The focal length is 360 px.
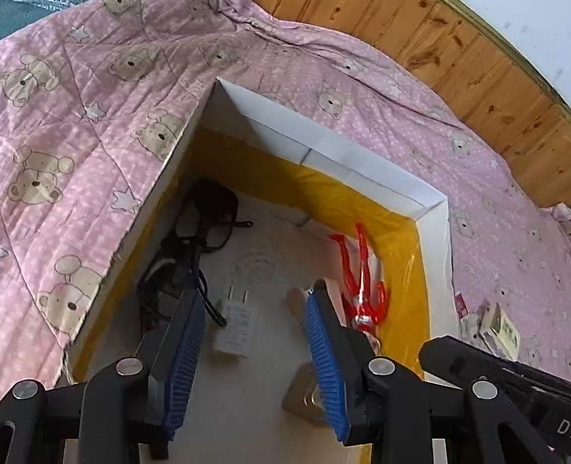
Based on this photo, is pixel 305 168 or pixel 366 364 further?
pixel 305 168

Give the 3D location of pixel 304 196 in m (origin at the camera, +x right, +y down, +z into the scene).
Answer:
(0.017, -0.032, 0.319)

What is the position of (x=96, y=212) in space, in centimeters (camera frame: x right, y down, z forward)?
(-15.8, -1.5, 26.8)

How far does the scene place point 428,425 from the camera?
6.2cm

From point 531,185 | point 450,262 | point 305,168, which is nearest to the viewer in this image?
point 450,262

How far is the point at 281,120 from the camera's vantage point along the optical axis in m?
0.26

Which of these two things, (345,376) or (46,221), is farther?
(46,221)

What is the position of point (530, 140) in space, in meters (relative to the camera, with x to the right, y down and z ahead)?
(0.523, -0.180, 0.599)

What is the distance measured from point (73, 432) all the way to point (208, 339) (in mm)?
204

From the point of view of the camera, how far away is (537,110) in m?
0.54

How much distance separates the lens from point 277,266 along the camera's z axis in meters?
0.32

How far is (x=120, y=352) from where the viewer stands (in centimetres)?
22.7

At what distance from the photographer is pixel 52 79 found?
283 millimetres

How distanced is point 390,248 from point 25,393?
33.1 centimetres

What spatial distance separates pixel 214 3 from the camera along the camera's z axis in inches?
18.51

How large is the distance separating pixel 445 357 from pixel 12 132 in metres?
0.39

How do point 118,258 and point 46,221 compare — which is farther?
point 46,221

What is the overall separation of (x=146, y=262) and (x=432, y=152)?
49.6 cm

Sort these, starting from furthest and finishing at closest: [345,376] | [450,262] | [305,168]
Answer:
1. [305,168]
2. [450,262]
3. [345,376]

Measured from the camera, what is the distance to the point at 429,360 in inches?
6.63

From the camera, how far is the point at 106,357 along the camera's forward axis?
8.67 inches

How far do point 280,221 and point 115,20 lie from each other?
328 mm

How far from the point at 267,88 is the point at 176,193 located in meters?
0.21
